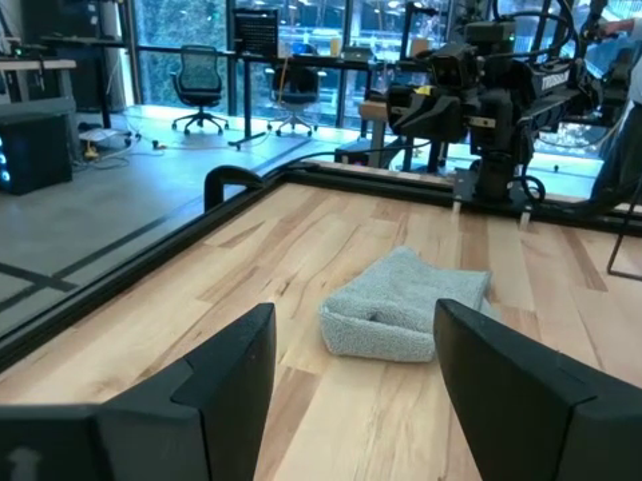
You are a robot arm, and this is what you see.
I need to move sideways to line up with the grey cloth at (379, 311), and the move is 0.045 m right.
The axial distance from the jaws to the grey cloth at (379, 311) is 0.230 m.
